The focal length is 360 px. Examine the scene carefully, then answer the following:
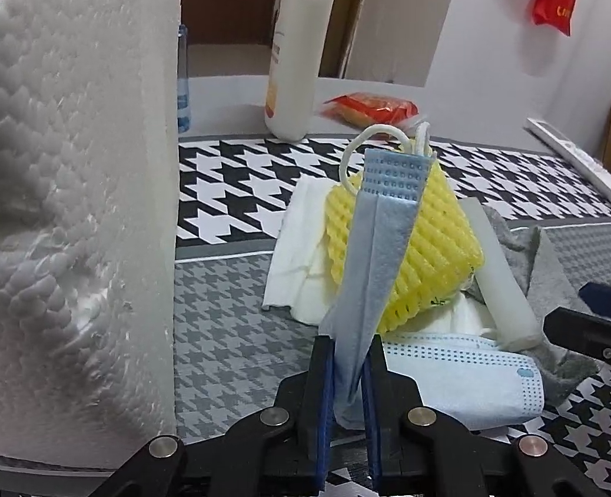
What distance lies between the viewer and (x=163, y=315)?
126 millimetres

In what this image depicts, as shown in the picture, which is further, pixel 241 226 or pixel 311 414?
pixel 241 226

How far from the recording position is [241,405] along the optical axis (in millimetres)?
132

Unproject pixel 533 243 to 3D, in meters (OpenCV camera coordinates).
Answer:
(0.141, -0.003, 0.195)

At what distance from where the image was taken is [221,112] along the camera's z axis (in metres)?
0.31

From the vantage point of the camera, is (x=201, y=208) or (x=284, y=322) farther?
(x=201, y=208)

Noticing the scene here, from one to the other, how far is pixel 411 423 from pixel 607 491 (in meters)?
0.15

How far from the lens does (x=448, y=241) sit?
0.13m

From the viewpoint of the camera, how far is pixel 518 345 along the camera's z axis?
14.5 cm

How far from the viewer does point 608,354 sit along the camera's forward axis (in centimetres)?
10.7

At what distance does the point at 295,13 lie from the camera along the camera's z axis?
21.3 centimetres

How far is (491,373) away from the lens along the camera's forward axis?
0.429 feet

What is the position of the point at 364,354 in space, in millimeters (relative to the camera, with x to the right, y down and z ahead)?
(17, 31, 103)

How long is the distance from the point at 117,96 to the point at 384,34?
1758 millimetres

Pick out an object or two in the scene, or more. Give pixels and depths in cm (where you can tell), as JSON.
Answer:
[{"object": "yellow foam net", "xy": [432, 243]}, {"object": "folded blue face mask", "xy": [379, 243], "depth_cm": 8.7}, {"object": "big white foam block", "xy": [19, 137]}]

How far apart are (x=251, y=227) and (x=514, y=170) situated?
271 mm

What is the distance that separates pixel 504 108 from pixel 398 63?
1092mm

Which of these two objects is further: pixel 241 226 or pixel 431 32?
pixel 431 32
